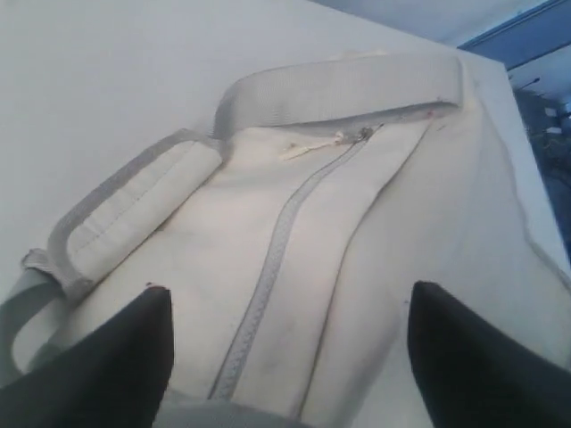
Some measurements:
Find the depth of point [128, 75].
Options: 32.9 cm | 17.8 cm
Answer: 32.9 cm
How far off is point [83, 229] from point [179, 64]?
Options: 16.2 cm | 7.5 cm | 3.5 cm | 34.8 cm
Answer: 16.2 cm
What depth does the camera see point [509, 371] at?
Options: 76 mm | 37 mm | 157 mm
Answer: 76 mm
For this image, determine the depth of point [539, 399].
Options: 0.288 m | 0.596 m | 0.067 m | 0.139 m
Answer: 0.067 m
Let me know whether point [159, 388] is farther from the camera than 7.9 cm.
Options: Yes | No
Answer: Yes
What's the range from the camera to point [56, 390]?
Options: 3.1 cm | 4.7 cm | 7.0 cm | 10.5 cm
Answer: 7.0 cm
